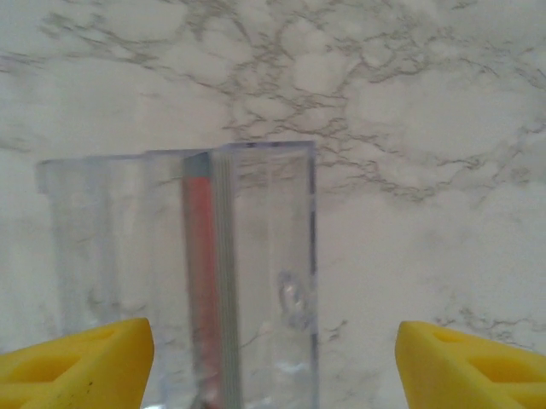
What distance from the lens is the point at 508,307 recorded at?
23.1cm

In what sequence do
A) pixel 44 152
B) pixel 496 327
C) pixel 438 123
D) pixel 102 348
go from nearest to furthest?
pixel 102 348 → pixel 44 152 → pixel 438 123 → pixel 496 327

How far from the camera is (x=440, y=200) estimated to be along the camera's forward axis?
0.212 metres

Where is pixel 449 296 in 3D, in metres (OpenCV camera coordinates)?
(0.117, 0.059, 0.220)

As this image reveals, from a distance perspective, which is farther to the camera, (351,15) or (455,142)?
(455,142)

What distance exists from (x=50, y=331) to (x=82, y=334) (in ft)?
0.402

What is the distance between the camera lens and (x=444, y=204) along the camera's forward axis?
212 mm

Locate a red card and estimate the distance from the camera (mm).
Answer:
[200, 273], 186 mm

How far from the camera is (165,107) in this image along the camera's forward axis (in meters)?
0.174

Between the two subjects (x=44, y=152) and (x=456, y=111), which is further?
(x=456, y=111)

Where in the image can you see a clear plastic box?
(256,273)

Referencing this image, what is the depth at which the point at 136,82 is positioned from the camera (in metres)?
0.170

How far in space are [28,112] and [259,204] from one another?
0.123 m

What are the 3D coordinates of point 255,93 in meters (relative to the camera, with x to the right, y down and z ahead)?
(-0.009, -0.062, 0.182)

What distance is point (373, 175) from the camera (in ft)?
0.658

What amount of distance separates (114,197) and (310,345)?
141 millimetres

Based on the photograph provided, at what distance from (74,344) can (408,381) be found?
81mm

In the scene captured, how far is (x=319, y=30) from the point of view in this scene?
185 millimetres

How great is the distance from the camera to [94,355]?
68 mm
